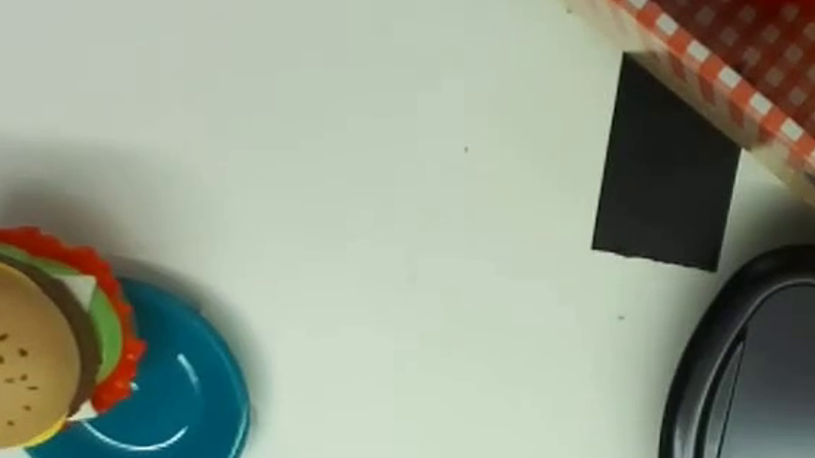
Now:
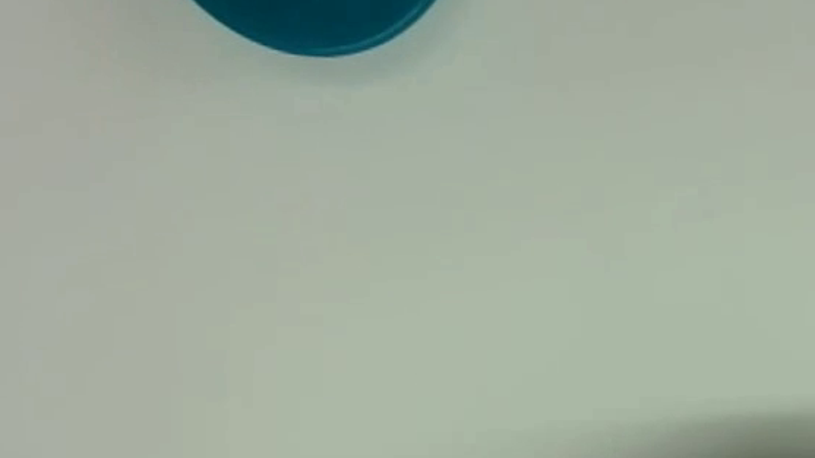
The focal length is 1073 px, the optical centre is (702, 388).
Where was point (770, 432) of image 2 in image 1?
out of view
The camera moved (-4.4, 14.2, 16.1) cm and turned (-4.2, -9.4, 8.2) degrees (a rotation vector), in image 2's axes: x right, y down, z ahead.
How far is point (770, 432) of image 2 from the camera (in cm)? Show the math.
In image 1: out of view, so can't triangulate
Depth ≈ 37.6 cm
